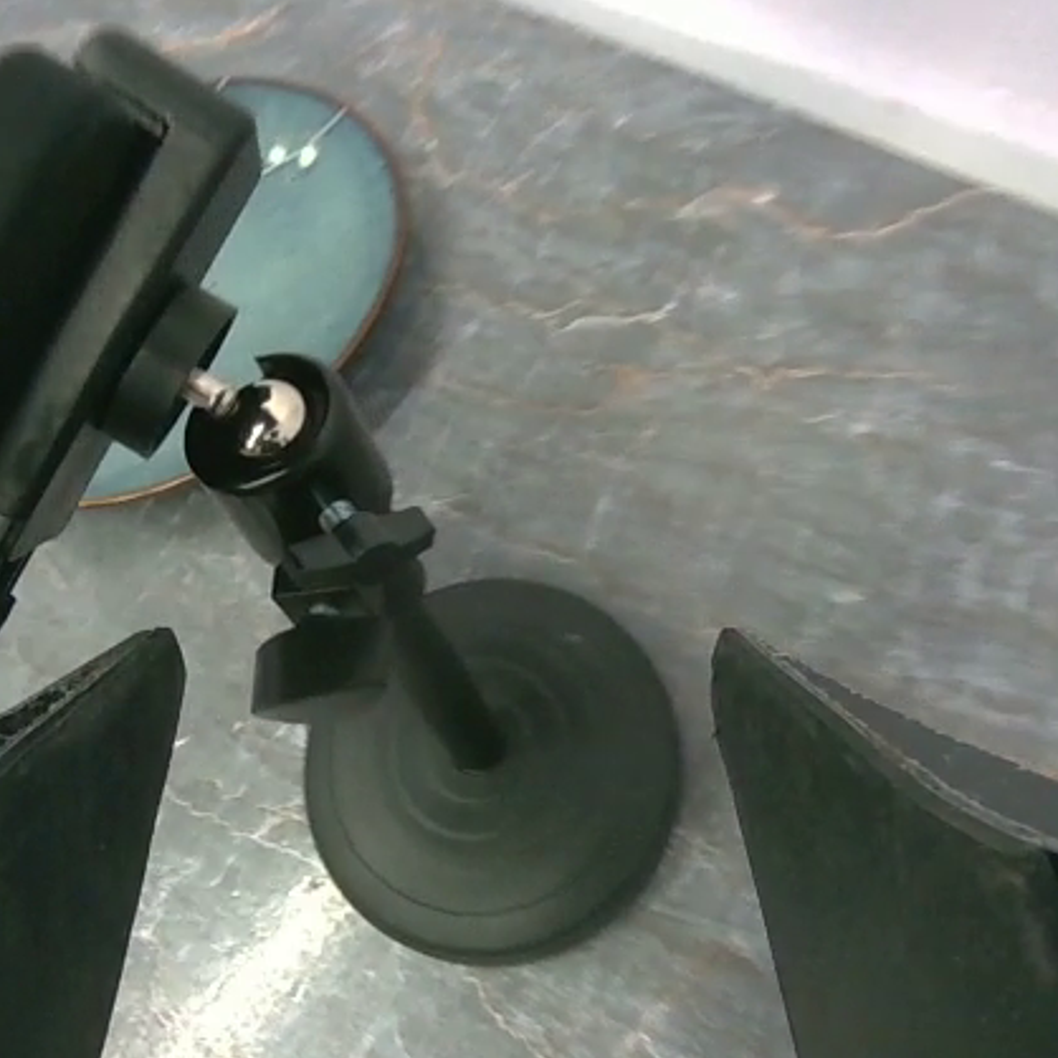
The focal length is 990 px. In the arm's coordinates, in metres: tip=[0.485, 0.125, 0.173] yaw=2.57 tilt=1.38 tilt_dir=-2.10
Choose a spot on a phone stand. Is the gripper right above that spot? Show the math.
Phone stand: at (494, 763)
Spot straight below the gripper: (550, 845)
Gap right in the picture: about -0.014 m
Gap up in the picture: about 0.022 m
Picture right, in the arm's axes = (cos(yaw), sin(yaw)) = (cos(2.57), sin(2.57)) = (-0.841, 0.541)
Picture up, in the arm's axes = (-sin(yaw), cos(yaw)) = (-0.541, -0.841)
Move = gap right * picture right + gap up * picture up = -0.014 * (-0.841, 0.541) + 0.022 * (-0.541, -0.841) = (0.000, -0.026) m
New position = tip + move = (0.485, 0.125) + (0.000, -0.026) = (0.485, 0.099) m
Distance to move = sqrt(0.000^2 + (-0.026)^2) = 0.026 m
Lined up (within 0.02 m)? 0.026 >= 0.02, so no
